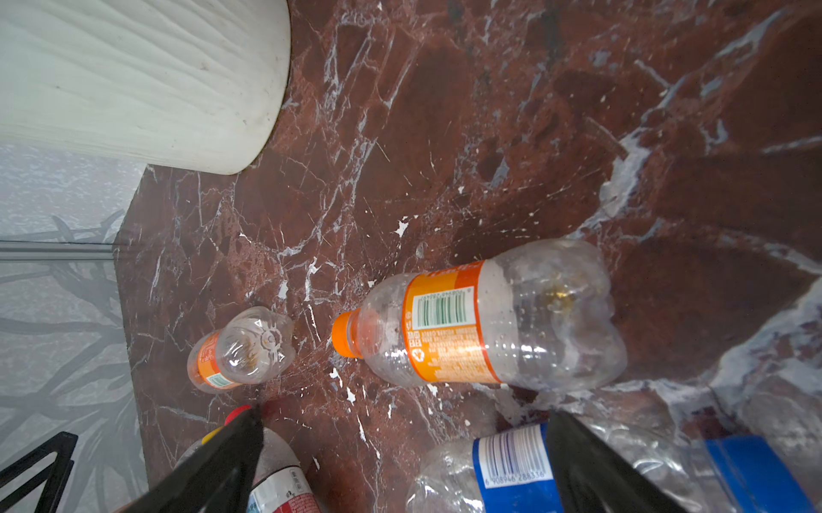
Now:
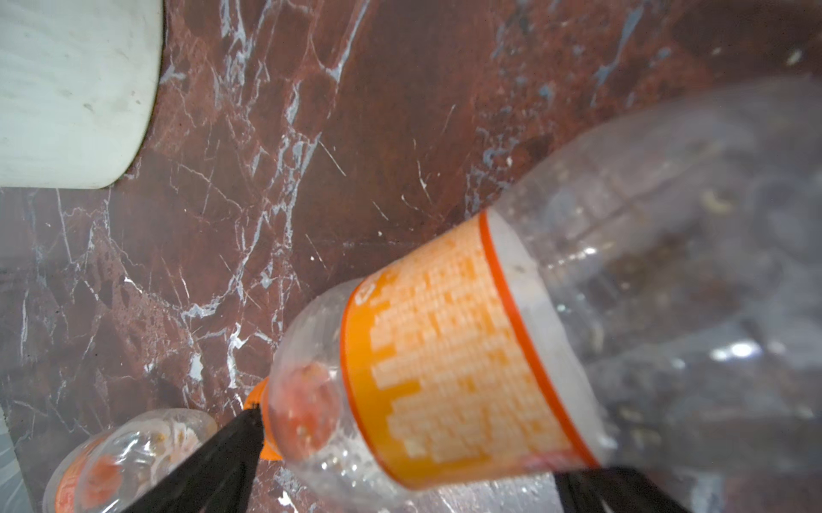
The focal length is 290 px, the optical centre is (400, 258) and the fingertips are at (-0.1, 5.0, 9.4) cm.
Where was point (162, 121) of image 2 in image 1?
[280, 131]
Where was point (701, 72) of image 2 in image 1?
[565, 105]
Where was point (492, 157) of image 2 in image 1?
[468, 148]
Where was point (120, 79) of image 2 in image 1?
[262, 106]
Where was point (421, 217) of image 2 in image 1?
[430, 183]
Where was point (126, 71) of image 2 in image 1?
[266, 101]
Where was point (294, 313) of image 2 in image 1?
[352, 247]
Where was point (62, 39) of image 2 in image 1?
[241, 85]
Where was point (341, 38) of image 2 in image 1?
[393, 85]
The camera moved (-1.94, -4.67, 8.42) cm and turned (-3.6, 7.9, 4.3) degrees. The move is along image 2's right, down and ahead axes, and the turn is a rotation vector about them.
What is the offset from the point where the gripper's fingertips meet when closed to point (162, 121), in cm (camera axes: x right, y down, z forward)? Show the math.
In image 1: (280, 131)
Lens distortion: small
Corrected for the turn = (280, 131) rotated by (3.6, -7.9, -4.3) degrees = (214, 110)
Disparity in x = 214 − 162 = 52 px
Pixels from centre = 214 − 400 = -186 px
Depth = (focal length × move right − pixels from centre × move ahead) ÷ disparity = (290 × (-1.94) − (-186) × 8.42) ÷ 52 = (-562.6 − (-1566.12)) ÷ 52 = 1003.52 ÷ 52 = 19.3 cm
Right of the camera ≈ -15.8 cm
Down from the camera ≈ -8.6 cm
Offset = (right, down, depth) − fingertips = (-15.8, -8.6, 19.3) − (-0.1, 5.0, 9.4) = (-15.7, -13.6, 9.9) cm
Between the fingers? no
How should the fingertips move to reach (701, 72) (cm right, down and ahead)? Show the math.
In image 1: (565, 105)
Lens distortion: small
Corrected for the turn = (565, 105) rotated by (3.6, -7.9, -4.3) degrees = (509, 81)
Disparity in x = 509 − 701 = -192 px
Pixels from centre = 509 − 400 = 109 px
Depth = (focal length × move right − pixels from centre × move ahead) ÷ disparity = (290 × (-1.94) − 109 × 8.42) ÷ (-192) = (-562.6 − 917.78) ÷ (-192) = -1480.38 ÷ (-192) = 7.7 cm
Right of the camera ≈ 8.0 cm
Down from the camera ≈ -4.6 cm
Offset = (right, down, depth) − fingertips = (8.0, -4.6, 7.7) − (-0.1, 5.0, 9.4) = (8.1, -9.6, -1.7) cm
Between the fingers? no
